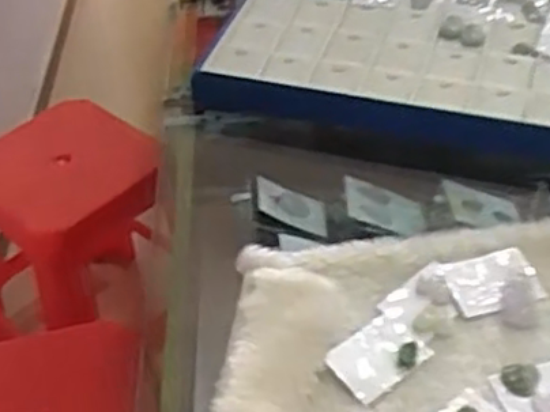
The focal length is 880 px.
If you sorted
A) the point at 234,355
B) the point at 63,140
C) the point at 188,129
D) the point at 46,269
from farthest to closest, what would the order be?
the point at 46,269
the point at 63,140
the point at 188,129
the point at 234,355

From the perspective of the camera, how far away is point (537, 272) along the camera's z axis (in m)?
0.67

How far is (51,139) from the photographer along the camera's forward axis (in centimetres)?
145.9

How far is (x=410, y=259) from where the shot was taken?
662mm

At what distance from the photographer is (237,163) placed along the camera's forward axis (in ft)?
2.80

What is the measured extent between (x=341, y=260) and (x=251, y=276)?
3.07 inches

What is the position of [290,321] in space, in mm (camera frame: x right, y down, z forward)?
(9, 76, 592)

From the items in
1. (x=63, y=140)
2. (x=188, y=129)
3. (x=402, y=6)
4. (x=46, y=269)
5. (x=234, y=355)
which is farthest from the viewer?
(x=46, y=269)

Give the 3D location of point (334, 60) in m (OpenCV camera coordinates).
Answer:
(0.054, -0.136, 0.823)

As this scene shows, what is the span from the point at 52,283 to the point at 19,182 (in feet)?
1.14

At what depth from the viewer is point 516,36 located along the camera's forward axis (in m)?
0.86

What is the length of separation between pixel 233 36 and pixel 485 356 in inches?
15.91

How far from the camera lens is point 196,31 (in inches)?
41.56

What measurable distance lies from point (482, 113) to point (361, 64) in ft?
0.41

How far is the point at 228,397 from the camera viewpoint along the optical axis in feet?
1.81

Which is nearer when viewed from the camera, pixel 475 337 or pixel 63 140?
pixel 475 337

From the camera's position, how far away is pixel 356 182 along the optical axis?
0.82 m

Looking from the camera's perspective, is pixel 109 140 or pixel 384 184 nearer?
pixel 384 184

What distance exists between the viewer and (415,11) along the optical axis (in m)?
0.89

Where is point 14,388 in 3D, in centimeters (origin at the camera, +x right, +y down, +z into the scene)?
(-33.0, 23.1, 109.7)

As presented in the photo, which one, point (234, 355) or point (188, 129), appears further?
point (188, 129)

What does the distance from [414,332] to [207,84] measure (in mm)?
323

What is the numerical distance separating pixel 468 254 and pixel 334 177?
213 millimetres
